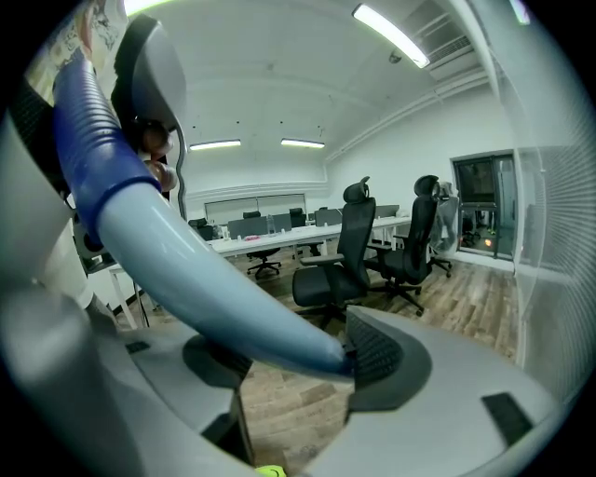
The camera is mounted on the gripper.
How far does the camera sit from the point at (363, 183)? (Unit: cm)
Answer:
86.7 centimeters from the camera.
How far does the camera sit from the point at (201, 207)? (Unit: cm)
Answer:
405.2 centimeters from the camera.
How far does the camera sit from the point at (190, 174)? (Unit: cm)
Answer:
360.8 centimeters from the camera.
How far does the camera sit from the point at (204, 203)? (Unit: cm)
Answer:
407.3 centimeters from the camera.
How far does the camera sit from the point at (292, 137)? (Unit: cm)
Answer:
375.9 centimeters from the camera.
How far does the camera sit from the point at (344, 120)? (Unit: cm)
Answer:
301.0 centimeters from the camera.
